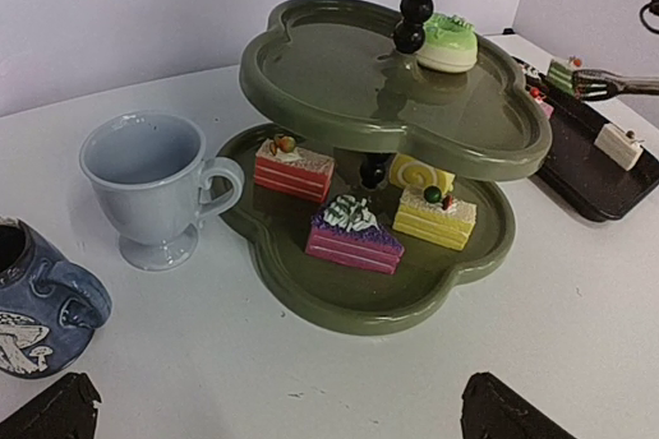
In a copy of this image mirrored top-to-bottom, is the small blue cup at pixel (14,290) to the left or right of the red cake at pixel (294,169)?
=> left
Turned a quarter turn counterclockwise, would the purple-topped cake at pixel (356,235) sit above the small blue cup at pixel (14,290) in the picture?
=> yes
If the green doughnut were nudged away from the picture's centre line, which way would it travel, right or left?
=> right
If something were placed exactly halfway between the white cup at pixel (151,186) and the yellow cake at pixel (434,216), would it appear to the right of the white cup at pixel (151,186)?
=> yes
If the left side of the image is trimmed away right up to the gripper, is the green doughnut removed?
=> no
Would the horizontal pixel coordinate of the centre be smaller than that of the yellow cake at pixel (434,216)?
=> yes
